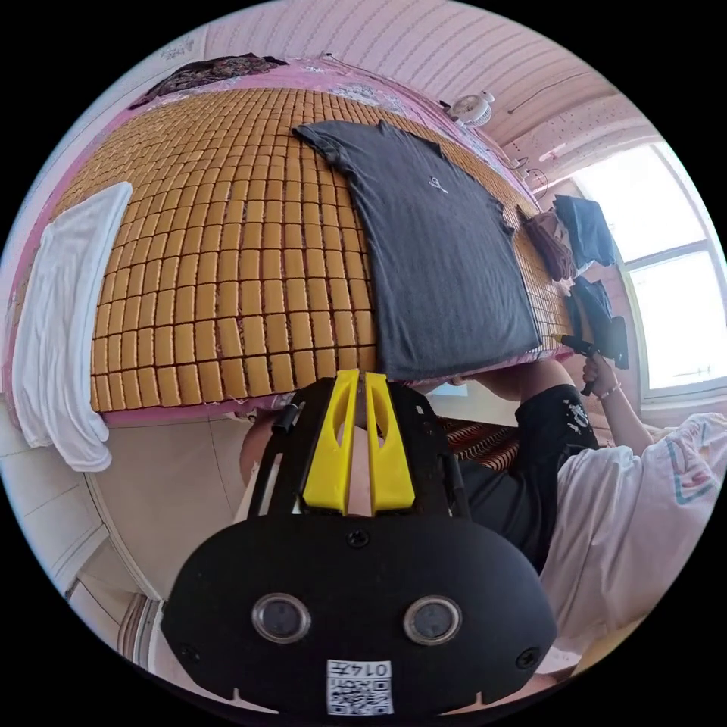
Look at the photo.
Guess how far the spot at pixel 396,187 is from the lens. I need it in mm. 266mm
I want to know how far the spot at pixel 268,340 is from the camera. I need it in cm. 17.9cm
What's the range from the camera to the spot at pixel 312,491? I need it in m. 0.061m
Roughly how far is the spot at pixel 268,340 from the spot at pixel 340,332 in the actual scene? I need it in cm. 6.9cm
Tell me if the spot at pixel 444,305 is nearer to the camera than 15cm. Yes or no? no
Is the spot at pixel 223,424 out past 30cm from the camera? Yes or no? yes
